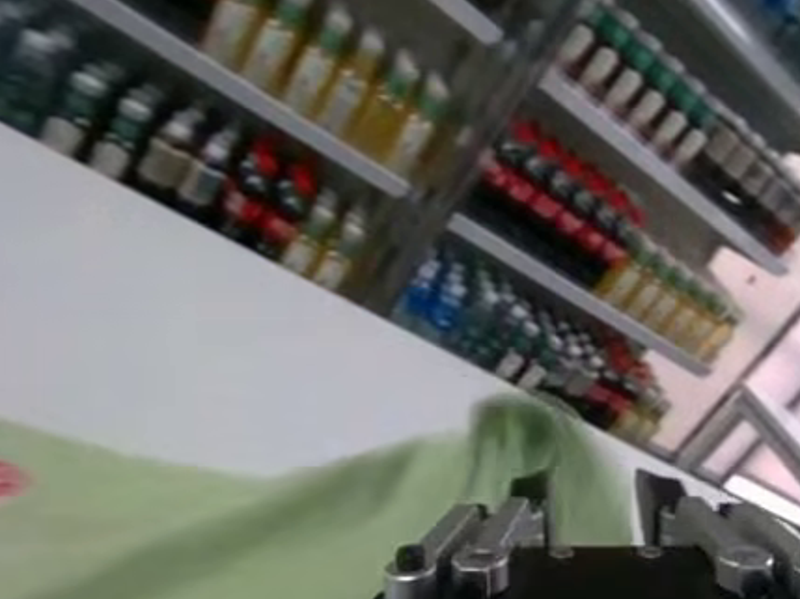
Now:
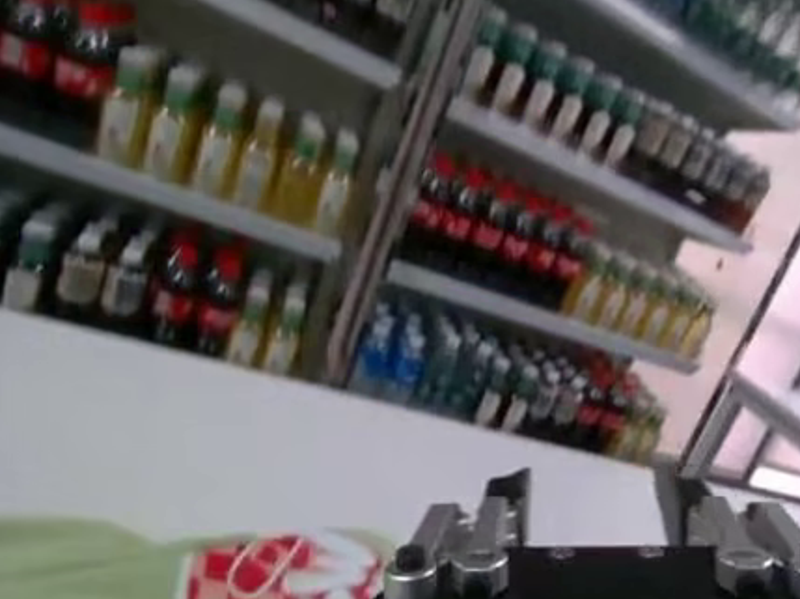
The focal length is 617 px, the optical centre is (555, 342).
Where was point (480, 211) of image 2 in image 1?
[544, 181]
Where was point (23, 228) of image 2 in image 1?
[119, 103]
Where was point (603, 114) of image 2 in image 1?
[681, 114]
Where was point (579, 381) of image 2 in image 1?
[596, 360]
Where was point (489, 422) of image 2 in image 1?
[507, 378]
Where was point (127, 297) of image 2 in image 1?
[203, 190]
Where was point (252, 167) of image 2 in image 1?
[344, 92]
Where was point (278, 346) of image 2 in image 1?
[330, 265]
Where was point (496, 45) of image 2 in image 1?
[597, 25]
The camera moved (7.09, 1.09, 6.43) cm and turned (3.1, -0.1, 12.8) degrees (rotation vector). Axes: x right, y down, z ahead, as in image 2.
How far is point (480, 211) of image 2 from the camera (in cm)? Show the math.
Match in image 1: (544, 181)
Lens distortion: small
With the camera's turn undone = (544, 181) rotated by (-3.1, 0.1, -12.8) degrees = (514, 222)
Parallax in x = 514 - 480 = 34 px
Pixels from centre = 514 - 555 = -41 px
Depth = (focal length × move right - pixels from centre × move ahead) / parallax = (617 × 7.09 - (-41) × 6.43) / 34 = (4374.53 - (-263.63)) / 34 = 4638.16 / 34 = 136.4 cm
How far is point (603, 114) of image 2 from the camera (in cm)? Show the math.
Match in image 1: (681, 114)
Lens distortion: small
With the camera's turn undone = (681, 114) rotated by (-3.1, 0.1, -12.8) degrees = (631, 129)
Parallax in x = 631 - 603 = 28 px
Pixels from centre = 631 - 555 = 76 px
Depth = (focal length × move right - pixels from centre × move ahead) / parallax = (617 × 7.09 - 76 × 6.43) / 28 = (4374.53 - 488.68) / 28 = 3885.85 / 28 = 138.8 cm
